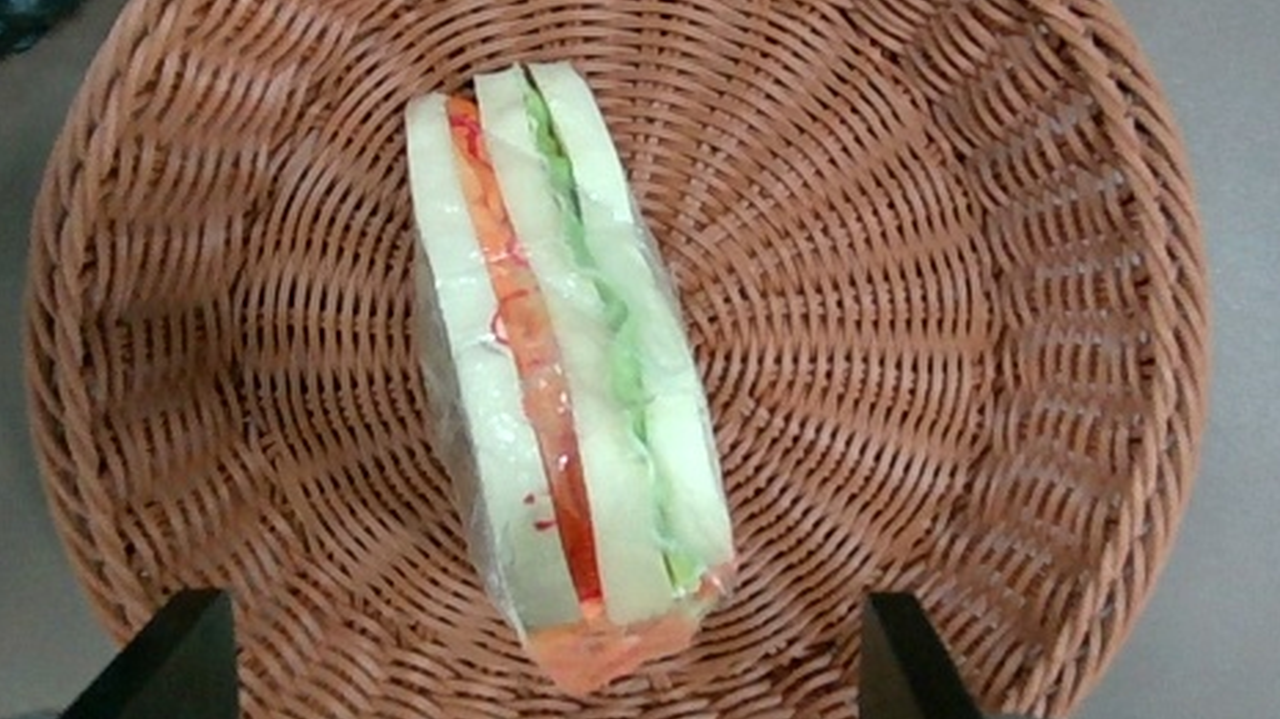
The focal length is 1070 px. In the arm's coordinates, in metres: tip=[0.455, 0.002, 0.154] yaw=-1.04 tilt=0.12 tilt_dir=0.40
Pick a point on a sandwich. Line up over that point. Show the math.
Sandwich: at (562, 395)
Where the gripper would land: (568, 529)
Offset right in the picture ≈ -0.001 m
Offset up in the picture ≈ 0.024 m
Picture right, in the arm's axes = (cos(yaw), sin(yaw)) = (cos(-1.04), sin(-1.04)) = (0.506, -0.862)
Picture up, in the arm's axes = (-sin(yaw), cos(yaw)) = (0.862, 0.506)
Move = offset right * picture right + offset up * picture up = -0.001 * (0.506, -0.862) + 0.024 * (0.862, 0.506) = (0.020, 0.013) m
New position = tip + move = (0.455, 0.002) + (0.020, 0.013) = (0.475, 0.015) m
Length of the move = sqrt(0.020^2 + 0.013^2) = 0.024 m
Already lined up (within 0.02 m)? 0.024 >= 0.02, so no
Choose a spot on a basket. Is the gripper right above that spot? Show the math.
Basket: at (989, 144)
Where the gripper would land: (568, 529)
Offset right in the picture ≈ 0.112 m
Offset up in the picture ≈ 0.079 m
Picture right, in the arm's axes = (cos(yaw), sin(yaw)) = (cos(-1.04), sin(-1.04)) = (0.506, -0.862)
Picture up, in the arm's axes = (-sin(yaw), cos(yaw)) = (0.862, 0.506)
Move = offset right * picture right + offset up * picture up = 0.112 * (0.506, -0.862) + 0.079 * (0.862, 0.506) = (0.125, -0.057) m
New position = tip + move = (0.455, 0.002) + (0.125, -0.057) = (0.580, -0.055) m
Length of the move = sqrt(0.125^2 + (-0.057)^2) = 0.137 m
Lined up (within 0.02 m)? 0.137 >= 0.02, so no
